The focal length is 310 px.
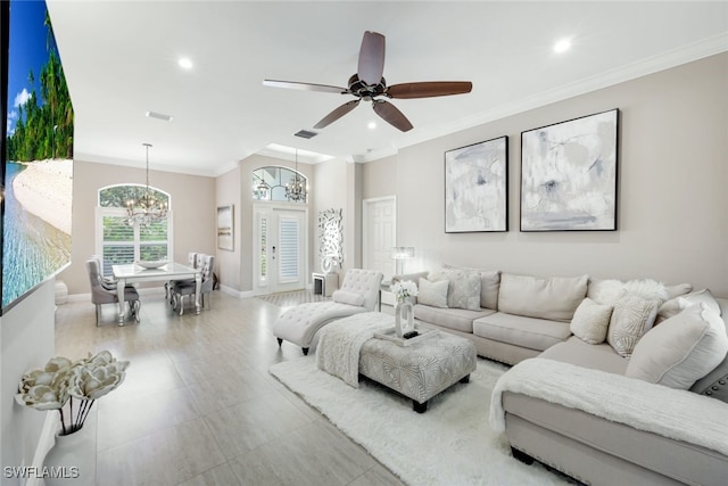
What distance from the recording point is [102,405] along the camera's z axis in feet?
7.85

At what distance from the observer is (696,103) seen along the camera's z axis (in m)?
2.73

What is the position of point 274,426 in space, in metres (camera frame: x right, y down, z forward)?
(-0.63, 1.30, 2.17)

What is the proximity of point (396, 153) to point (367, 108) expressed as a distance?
186 cm

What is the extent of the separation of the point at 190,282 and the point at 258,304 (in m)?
1.25

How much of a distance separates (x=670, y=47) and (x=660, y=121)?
2.03ft

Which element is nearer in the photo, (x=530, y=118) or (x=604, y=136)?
(x=604, y=136)

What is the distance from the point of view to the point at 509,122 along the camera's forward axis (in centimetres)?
394

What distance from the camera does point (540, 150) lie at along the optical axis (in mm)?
3615

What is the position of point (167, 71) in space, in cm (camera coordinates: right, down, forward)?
(-196, -172, 305)

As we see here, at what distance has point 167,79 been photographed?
10.5 feet

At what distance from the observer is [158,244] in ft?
23.3

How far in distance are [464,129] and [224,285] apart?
246 inches

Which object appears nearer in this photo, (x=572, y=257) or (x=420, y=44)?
(x=420, y=44)

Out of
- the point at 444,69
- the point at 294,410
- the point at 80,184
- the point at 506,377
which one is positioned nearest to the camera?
the point at 506,377

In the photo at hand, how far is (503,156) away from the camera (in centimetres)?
395

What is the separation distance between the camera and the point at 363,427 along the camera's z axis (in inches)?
83.1

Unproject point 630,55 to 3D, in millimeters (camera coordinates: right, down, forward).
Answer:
(2479, -1744, 2838)

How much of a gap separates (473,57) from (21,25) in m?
3.00

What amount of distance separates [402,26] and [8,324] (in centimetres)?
293

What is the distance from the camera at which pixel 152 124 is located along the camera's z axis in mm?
4527

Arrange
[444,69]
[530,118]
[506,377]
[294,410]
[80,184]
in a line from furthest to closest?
1. [80,184]
2. [530,118]
3. [444,69]
4. [294,410]
5. [506,377]

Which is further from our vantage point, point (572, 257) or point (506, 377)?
point (572, 257)
